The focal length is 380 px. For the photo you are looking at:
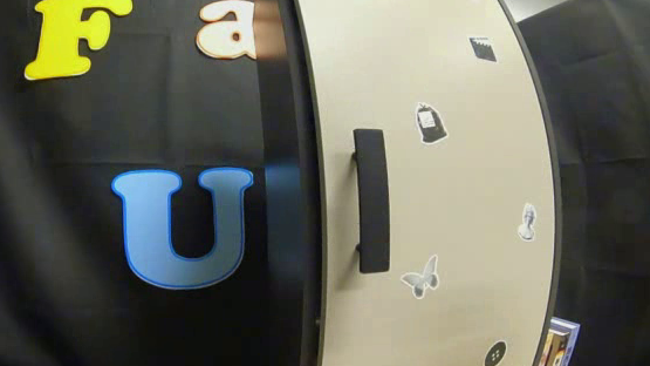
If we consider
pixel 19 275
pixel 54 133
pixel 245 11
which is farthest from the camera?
pixel 245 11

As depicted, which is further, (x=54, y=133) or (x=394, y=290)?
(x=54, y=133)

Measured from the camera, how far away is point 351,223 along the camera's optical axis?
0.39 meters

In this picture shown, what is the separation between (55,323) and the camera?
0.62 metres

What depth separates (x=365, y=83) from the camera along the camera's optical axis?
419 mm

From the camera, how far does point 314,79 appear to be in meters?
0.40

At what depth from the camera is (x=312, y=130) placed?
0.40 meters

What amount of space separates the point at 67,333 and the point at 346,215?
2.361 ft

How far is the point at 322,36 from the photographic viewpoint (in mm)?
411

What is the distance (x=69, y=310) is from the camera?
63.8cm

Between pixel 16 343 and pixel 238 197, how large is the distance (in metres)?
0.67

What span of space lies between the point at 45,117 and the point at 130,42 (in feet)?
1.04

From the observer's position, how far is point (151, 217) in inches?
29.30

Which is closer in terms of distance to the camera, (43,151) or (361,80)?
(361,80)

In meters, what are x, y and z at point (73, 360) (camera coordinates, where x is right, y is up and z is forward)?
(-0.547, -0.472, 0.622)

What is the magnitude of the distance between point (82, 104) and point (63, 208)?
0.29 meters

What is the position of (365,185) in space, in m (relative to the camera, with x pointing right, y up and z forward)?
(0.043, -0.003, 0.383)

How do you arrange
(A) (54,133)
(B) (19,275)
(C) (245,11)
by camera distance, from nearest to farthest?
1. (B) (19,275)
2. (A) (54,133)
3. (C) (245,11)

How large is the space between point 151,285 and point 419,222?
606 mm

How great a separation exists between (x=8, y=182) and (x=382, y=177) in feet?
2.61

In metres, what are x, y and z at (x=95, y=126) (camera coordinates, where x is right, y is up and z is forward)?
(-0.514, 0.164, 0.734)

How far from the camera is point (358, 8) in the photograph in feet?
1.43
